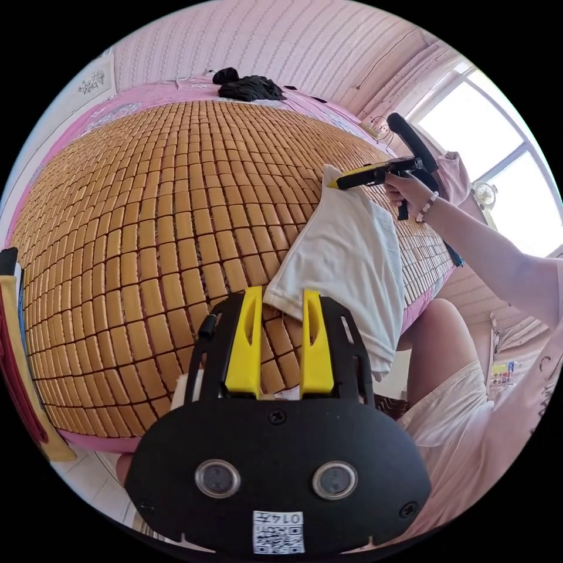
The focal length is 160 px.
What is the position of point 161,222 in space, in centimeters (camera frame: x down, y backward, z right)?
(-7.6, -15.3, -14.3)

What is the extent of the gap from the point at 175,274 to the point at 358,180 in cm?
32.8

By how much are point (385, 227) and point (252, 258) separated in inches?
11.47

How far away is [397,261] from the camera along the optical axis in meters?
0.279

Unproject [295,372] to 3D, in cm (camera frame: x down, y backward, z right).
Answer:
(8.9, -16.0, 1.3)

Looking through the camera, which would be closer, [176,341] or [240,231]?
[176,341]

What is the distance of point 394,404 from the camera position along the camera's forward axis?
9.90 inches

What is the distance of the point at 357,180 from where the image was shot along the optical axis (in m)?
0.251

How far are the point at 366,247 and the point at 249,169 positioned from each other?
0.233 metres

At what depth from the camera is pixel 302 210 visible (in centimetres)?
23.6

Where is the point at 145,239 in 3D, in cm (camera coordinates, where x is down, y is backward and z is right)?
(-5.3, -14.1, -15.5)

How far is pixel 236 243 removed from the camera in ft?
0.593

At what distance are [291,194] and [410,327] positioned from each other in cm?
45.6

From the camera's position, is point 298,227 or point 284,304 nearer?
point 284,304

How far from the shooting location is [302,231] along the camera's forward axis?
0.706ft

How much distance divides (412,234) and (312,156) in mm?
356

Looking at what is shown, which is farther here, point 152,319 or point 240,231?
point 240,231

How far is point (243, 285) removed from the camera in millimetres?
169

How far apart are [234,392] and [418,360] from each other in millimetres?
437

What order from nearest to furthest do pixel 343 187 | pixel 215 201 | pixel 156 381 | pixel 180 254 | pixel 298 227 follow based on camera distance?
pixel 156 381 → pixel 180 254 → pixel 215 201 → pixel 298 227 → pixel 343 187

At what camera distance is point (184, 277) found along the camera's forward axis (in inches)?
5.92

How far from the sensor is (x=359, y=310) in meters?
0.210

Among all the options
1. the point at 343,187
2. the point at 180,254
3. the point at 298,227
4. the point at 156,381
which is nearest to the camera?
the point at 156,381
